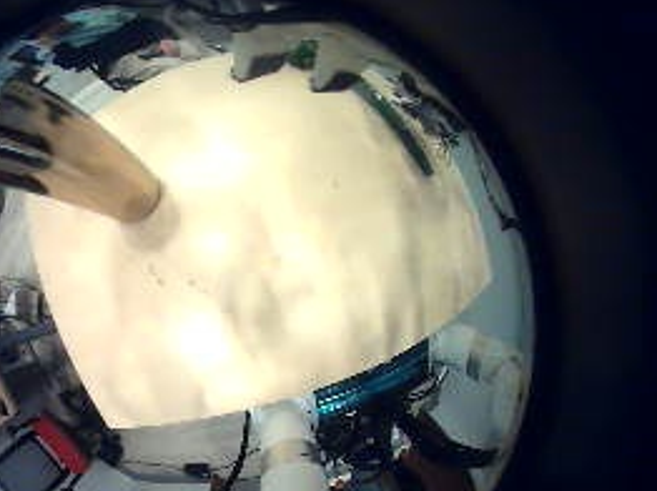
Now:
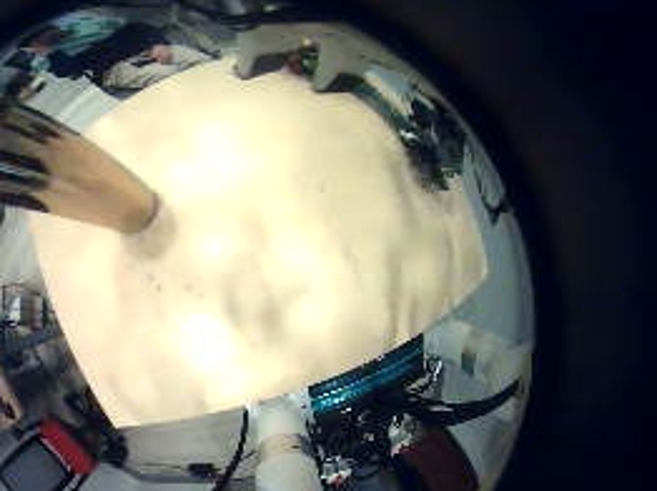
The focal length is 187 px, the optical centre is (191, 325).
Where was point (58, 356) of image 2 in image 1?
[54, 353]
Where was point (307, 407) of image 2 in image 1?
[311, 411]
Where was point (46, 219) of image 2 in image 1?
[45, 206]
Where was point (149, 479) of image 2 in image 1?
[144, 479]
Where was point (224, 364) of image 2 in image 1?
[227, 364]
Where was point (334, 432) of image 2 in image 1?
[338, 436]
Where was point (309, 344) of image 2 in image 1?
[317, 345]
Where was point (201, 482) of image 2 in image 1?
[198, 482]
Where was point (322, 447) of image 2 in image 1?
[325, 451]
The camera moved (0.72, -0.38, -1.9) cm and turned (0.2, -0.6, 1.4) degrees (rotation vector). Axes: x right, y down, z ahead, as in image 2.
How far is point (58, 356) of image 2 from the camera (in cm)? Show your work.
Same point in image 1: (54, 353)
Lens distortion: too large to triangulate
Depth ≈ 150.7 cm
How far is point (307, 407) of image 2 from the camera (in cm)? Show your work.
Same point in image 1: (311, 411)
Lens distortion: too large to triangulate
Depth ≈ 34.3 cm
